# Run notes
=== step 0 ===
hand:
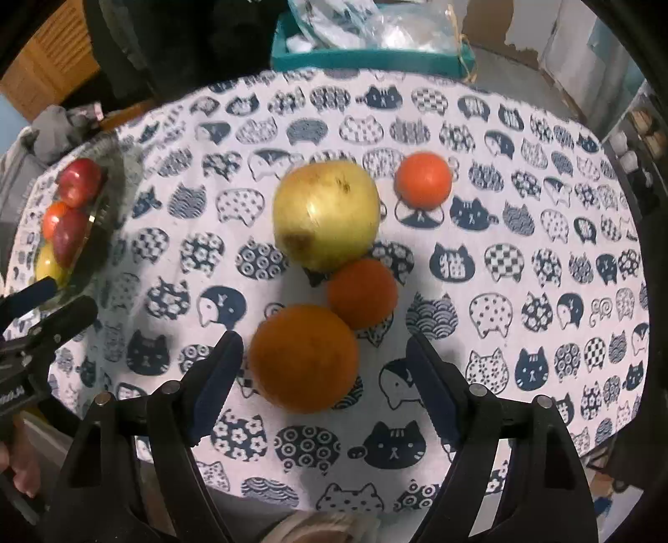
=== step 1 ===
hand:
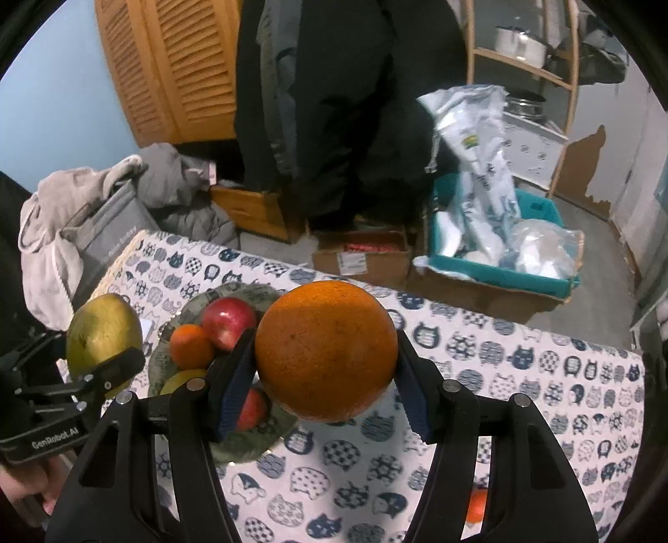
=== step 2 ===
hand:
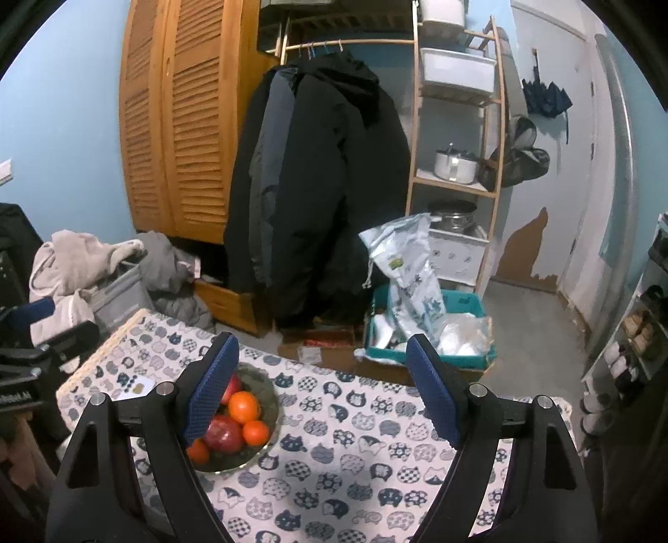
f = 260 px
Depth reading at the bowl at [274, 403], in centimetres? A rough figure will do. By my estimate, the bowl at [274, 403] is 42 cm from the camera.
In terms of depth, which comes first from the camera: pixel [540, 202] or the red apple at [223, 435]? Between pixel [540, 202] and the red apple at [223, 435], the one that comes first in depth is the red apple at [223, 435].
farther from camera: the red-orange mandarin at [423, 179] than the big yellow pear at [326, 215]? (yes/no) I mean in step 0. yes
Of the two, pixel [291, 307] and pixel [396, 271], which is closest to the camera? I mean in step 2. Measured from the camera, the closer of pixel [291, 307] and pixel [396, 271] is pixel [396, 271].
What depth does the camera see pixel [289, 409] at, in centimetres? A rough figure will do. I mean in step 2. The camera is separated from pixel [289, 409] by 42 cm.
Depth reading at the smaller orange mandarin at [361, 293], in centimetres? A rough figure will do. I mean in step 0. The depth at the smaller orange mandarin at [361, 293] is 14 cm.
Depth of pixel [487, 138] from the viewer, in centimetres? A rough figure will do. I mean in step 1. The range from the camera to pixel [487, 138] is 39 cm.
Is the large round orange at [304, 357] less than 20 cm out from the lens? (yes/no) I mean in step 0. yes
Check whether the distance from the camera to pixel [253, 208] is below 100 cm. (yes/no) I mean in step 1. yes
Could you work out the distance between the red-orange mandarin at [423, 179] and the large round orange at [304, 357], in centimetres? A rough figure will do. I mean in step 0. The direct distance between the red-orange mandarin at [423, 179] and the large round orange at [304, 357] works out to 14 cm.
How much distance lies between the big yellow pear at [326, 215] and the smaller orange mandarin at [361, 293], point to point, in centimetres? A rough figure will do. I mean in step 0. The estimated distance from the smaller orange mandarin at [361, 293] to the big yellow pear at [326, 215] is 5 cm.
